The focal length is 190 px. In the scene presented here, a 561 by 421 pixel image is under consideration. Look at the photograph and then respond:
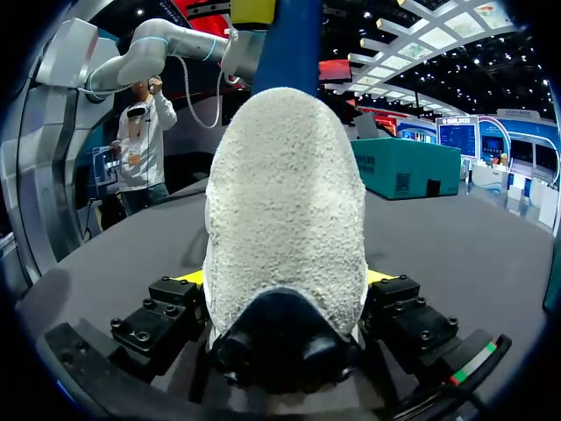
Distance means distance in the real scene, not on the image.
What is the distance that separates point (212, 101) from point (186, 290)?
113.64 inches

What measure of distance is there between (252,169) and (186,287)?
0.061m

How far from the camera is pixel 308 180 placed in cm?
5.9

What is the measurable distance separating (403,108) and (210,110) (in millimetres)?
7030

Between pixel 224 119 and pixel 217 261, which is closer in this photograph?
pixel 217 261

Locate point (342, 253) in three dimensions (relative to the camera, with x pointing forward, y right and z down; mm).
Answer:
(59, 19, 17)

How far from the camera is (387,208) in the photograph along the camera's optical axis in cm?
32.5

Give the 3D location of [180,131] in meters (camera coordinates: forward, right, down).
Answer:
(2.333, -1.568, -1.062)

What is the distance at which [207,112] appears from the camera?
7.646 feet

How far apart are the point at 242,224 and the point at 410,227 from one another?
0.891 feet

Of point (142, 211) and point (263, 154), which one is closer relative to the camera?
point (263, 154)

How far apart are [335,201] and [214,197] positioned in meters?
0.043

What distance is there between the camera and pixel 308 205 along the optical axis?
5.9 cm

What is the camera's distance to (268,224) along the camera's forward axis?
0.058 m

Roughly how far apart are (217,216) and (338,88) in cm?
733.7

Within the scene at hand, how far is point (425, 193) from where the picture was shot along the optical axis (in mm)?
371

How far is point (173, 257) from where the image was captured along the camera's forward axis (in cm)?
18.8

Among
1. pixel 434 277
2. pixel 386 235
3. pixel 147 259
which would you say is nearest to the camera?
pixel 434 277

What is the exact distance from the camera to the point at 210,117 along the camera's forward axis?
7.718 feet

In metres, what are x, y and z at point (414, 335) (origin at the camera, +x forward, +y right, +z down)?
(0.037, 0.043, 0.044)

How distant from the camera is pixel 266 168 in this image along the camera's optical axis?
0.197 feet

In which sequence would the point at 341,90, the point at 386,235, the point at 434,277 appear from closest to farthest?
1. the point at 434,277
2. the point at 386,235
3. the point at 341,90

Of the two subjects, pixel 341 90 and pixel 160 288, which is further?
pixel 341 90
